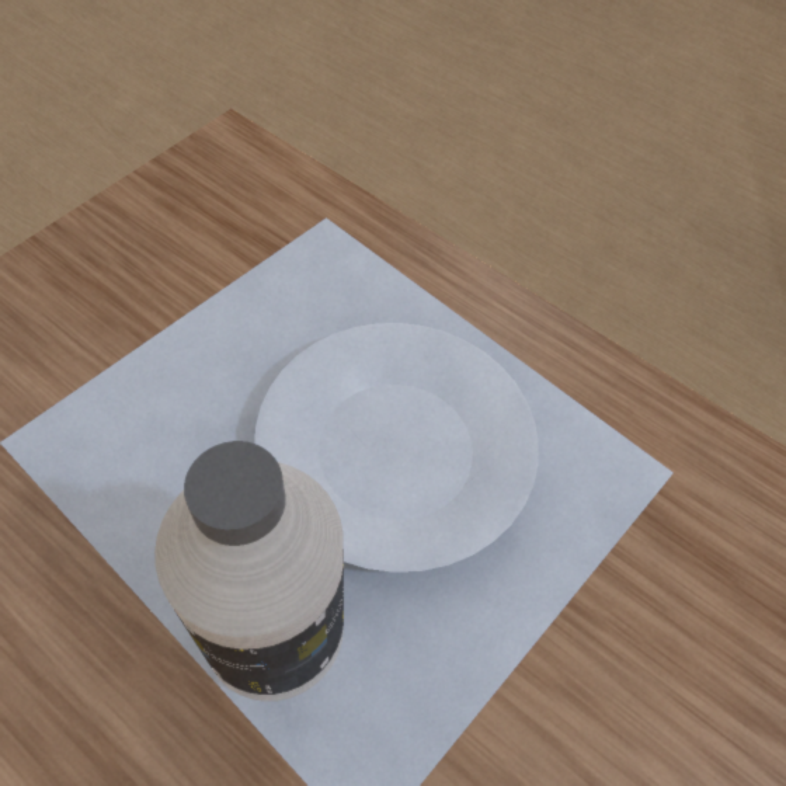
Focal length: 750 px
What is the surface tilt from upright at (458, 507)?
63 degrees
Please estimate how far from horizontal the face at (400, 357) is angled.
27 degrees
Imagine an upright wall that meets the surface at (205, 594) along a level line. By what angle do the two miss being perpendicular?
57 degrees
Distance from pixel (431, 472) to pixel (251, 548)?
18.2 cm
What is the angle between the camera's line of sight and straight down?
33 degrees
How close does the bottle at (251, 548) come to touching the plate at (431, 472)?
0.5 cm
